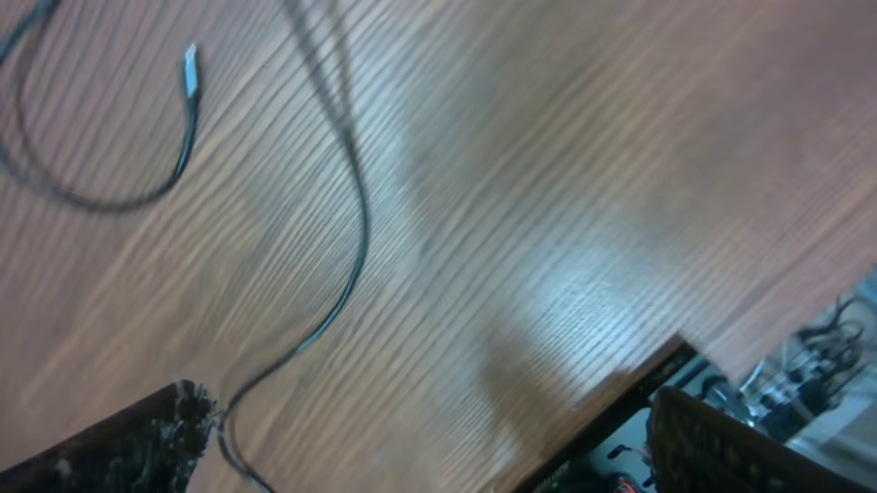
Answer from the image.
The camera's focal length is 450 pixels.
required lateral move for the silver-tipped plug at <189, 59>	left
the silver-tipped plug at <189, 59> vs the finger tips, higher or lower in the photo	higher
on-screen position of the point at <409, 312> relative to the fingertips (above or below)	above
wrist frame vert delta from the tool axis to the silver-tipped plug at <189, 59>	up: 6.1 cm
